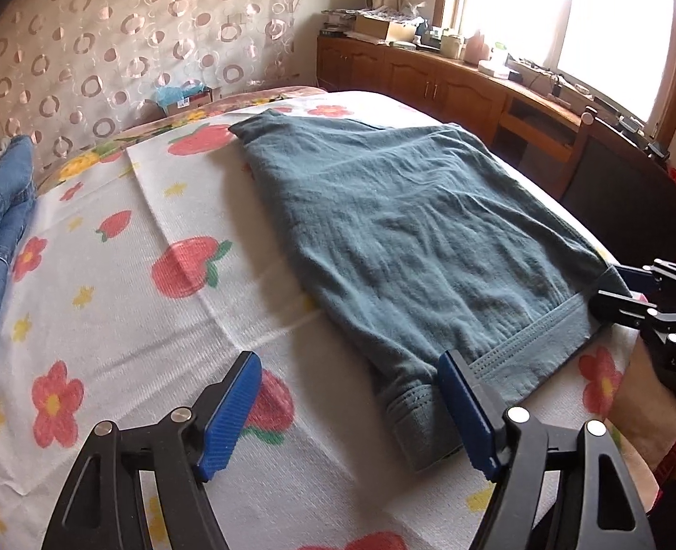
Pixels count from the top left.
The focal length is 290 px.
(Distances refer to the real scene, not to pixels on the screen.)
Measure the straight-line distance from pixel column 226, row 352 to pixel column 224, row 234. Roughly is fine.
That's roughly 8 cm.

Give the 3D distance separating pixel column 279, row 149 and pixel column 322, row 257. Roughly is fine.
That's roughly 12 cm.

Find the real distance, not the image one, between pixel column 354, row 50 and pixel column 513, row 78. Roughly is fine.
Roughly 95 cm.

How far away from the viewer does pixel column 279, row 149 sit? Roughly is fine.
Estimated at 22 cm.

Need depth of pixel column 513, row 78 from the camera. Roughly is fine.
Roughly 104 cm.

Please determine whether pixel column 322, row 257 is closer to the camera than pixel column 226, row 352. Write 1 for yes and 0 for no.
0

